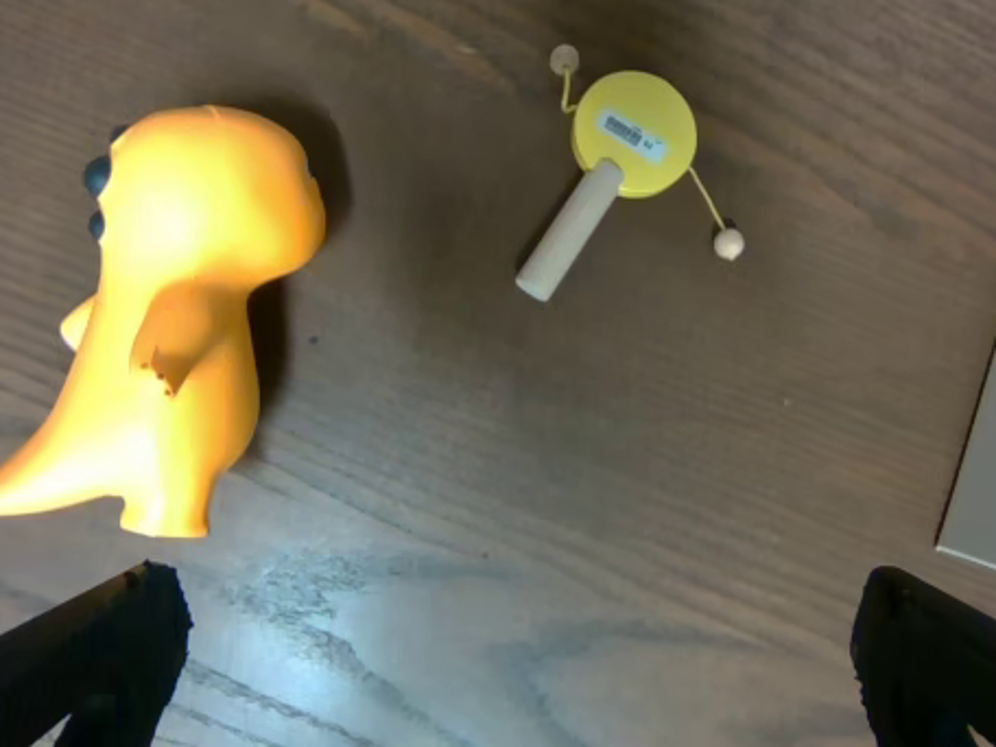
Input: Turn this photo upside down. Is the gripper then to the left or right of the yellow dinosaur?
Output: left
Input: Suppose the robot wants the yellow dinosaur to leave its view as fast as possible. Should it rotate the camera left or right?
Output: right
